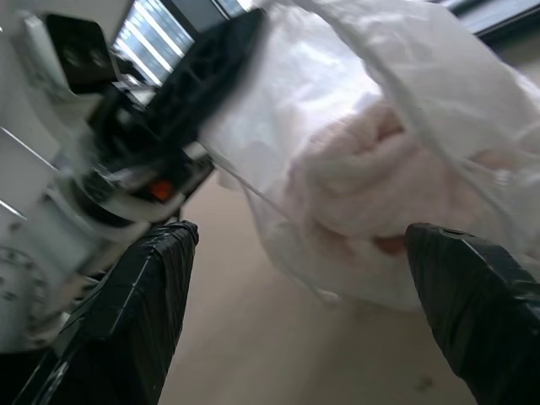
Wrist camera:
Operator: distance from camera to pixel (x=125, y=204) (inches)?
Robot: 6.1
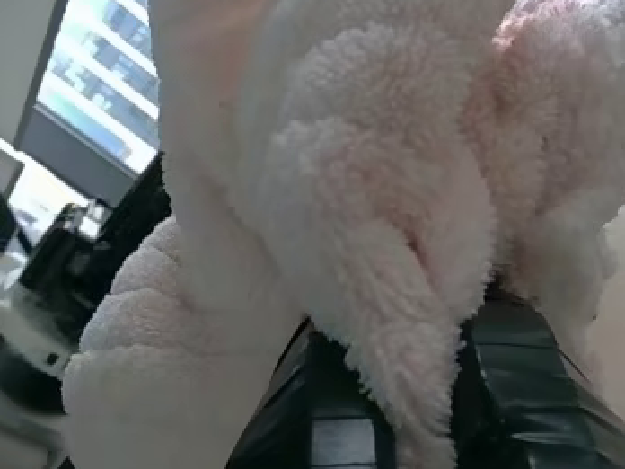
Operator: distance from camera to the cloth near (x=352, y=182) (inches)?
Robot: 2.7
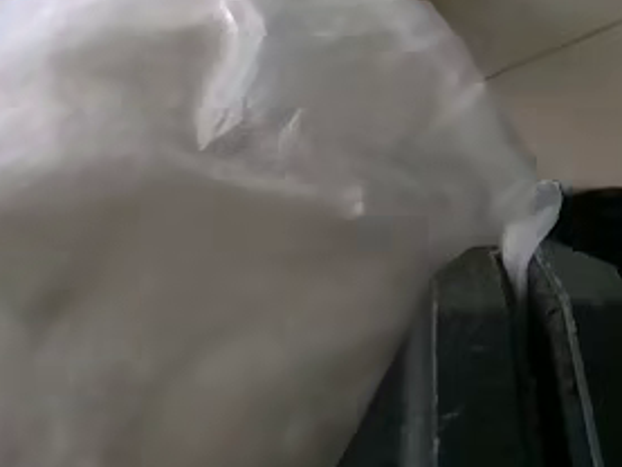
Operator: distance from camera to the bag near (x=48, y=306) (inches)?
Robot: 3.4
